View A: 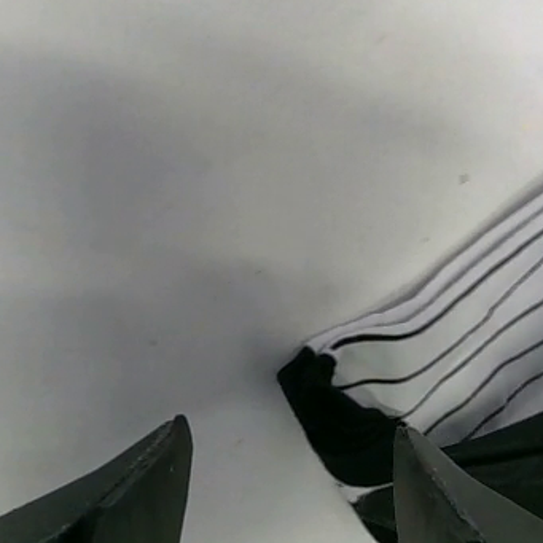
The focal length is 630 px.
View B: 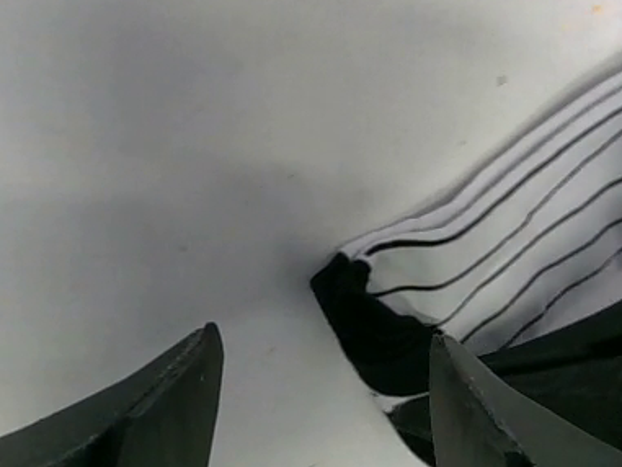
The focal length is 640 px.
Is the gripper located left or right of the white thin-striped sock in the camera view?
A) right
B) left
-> B) left
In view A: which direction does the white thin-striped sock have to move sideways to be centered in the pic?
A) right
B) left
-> B) left
